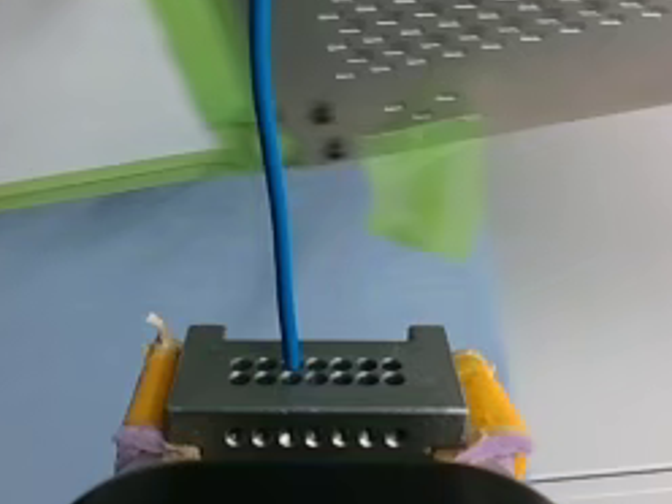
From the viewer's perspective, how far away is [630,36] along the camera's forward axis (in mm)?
435

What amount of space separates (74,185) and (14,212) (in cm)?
8.8

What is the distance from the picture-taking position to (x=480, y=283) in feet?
2.229

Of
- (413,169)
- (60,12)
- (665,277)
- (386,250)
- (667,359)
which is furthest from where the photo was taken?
(667,359)

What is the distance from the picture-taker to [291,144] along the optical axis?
19.63 inches

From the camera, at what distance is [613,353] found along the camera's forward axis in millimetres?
803

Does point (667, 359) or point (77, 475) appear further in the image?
point (667, 359)

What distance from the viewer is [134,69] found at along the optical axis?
458 millimetres

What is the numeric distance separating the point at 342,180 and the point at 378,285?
0.114 meters

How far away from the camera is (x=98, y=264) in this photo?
651 mm

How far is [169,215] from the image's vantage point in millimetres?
610

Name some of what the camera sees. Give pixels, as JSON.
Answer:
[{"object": "connector", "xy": [318, 391]}]

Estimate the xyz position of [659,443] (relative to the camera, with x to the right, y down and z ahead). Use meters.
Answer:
(0.316, 0.187, 0.812)

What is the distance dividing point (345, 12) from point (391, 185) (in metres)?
0.125

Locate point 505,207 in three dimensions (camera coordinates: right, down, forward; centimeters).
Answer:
(14.4, -3.8, 70.1)

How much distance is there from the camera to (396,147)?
0.501 meters

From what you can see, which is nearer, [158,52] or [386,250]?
[158,52]

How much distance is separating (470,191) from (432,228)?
0.033 meters
